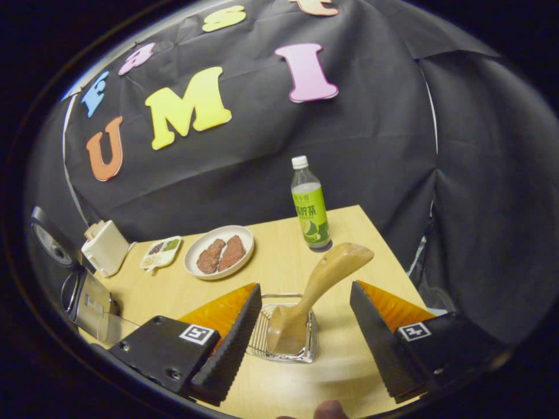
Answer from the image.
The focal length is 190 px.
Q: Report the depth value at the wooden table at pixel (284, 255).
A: Its depth is about 40.0 centimetres.
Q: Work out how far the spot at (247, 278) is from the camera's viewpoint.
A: Its depth is about 36.1 centimetres.
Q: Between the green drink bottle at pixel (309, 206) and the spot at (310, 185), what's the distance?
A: That's roughly 4.5 centimetres.
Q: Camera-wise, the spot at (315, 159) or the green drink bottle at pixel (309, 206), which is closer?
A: The green drink bottle at pixel (309, 206) is nearer.
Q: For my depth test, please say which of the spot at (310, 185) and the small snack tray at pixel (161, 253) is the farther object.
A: It's the small snack tray at pixel (161, 253).
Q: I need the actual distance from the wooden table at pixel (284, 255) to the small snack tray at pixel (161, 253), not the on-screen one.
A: My estimate is 42.6 centimetres.
